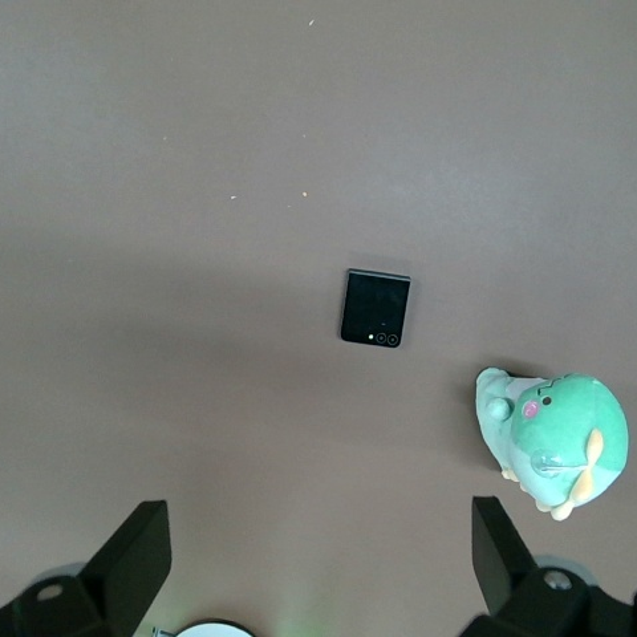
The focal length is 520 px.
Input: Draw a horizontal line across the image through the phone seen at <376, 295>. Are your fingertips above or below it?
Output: The fingertips appear below the phone seen at <376, 295> in the image.
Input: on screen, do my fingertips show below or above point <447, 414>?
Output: The fingertips appear below point <447, 414> in the 2D image.
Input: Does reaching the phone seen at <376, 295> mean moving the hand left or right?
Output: Right, judging by the image.
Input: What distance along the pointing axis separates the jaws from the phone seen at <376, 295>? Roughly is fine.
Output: Roughly 17 inches ahead of the tips.
